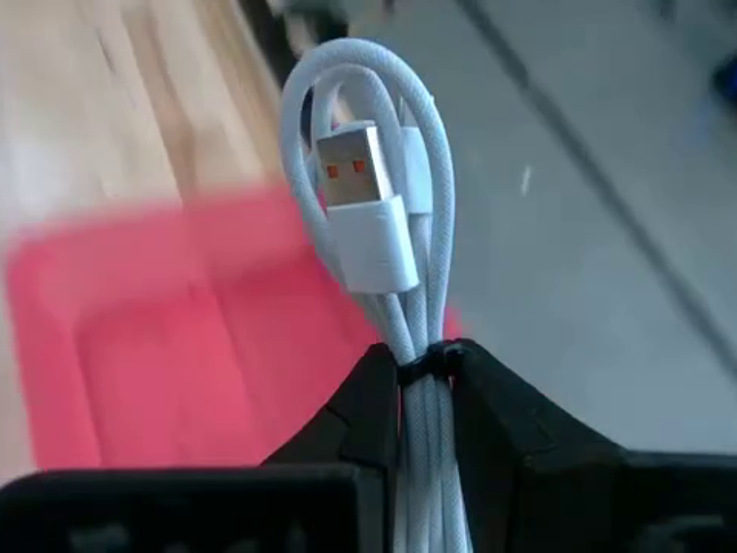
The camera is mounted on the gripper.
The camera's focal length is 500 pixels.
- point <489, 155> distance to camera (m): 1.67
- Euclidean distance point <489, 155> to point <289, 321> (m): 1.51
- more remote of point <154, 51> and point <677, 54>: point <677, 54>
